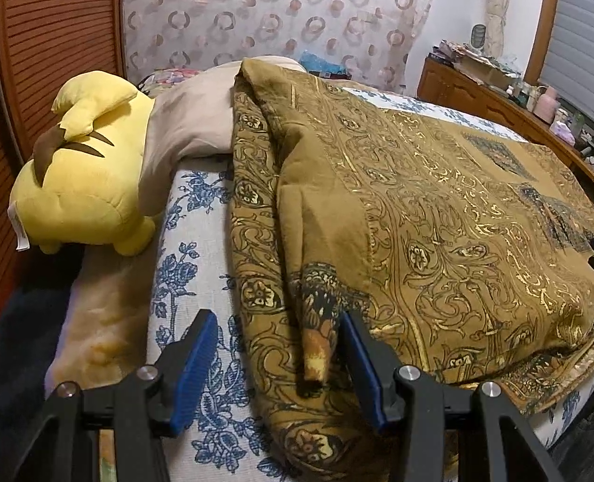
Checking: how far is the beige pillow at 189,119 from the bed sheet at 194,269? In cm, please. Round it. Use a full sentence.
The real-world distance between the beige pillow at 189,119 and the bed sheet at 194,269 is approximately 14 cm.

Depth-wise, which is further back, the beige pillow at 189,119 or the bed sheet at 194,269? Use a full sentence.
Of the beige pillow at 189,119 and the bed sheet at 194,269, the one with the larger depth is the beige pillow.

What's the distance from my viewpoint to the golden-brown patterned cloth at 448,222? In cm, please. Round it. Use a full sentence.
The depth of the golden-brown patterned cloth at 448,222 is 17 cm.

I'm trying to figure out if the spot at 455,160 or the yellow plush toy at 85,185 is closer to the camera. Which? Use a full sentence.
Of the spot at 455,160 and the yellow plush toy at 85,185, the shallower in depth is the spot at 455,160.

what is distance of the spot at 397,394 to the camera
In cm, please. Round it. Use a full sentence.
Seen from the camera, the spot at 397,394 lies at a depth of 7 cm.

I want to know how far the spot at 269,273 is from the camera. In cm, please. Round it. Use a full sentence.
From the look of it, the spot at 269,273 is 13 cm from the camera.

